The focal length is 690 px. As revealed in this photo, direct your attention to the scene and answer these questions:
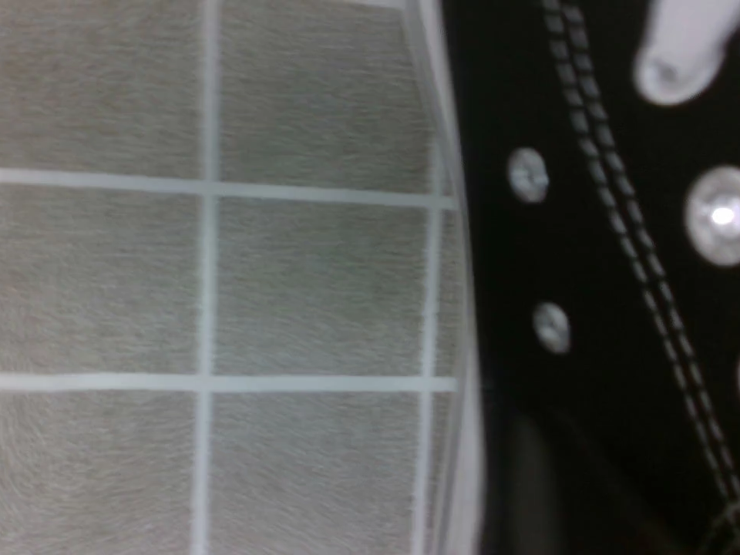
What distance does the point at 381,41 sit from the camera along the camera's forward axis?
0.475 feet

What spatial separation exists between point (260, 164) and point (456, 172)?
0.134 ft

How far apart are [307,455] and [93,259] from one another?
2.34 inches

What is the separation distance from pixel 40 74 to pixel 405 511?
0.382ft

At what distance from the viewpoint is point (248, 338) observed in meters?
0.143

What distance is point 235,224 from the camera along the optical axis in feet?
0.461

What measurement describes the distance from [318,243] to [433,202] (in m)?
0.026

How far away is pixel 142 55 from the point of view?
0.134m

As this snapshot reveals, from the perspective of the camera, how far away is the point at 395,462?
0.497 ft

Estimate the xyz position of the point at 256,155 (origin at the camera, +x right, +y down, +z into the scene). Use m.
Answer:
(-0.023, -0.025, 0.141)

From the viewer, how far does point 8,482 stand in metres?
0.134

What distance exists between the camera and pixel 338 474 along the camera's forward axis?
149mm

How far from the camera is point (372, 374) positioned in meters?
0.149

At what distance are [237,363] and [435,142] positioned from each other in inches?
2.46

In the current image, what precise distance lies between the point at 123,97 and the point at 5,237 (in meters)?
0.035

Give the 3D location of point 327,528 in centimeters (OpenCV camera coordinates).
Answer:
(-0.9, 5.4, 14.9)

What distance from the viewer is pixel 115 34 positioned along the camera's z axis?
0.436 ft

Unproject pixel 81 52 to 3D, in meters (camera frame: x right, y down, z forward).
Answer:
(-0.055, -0.043, 0.132)
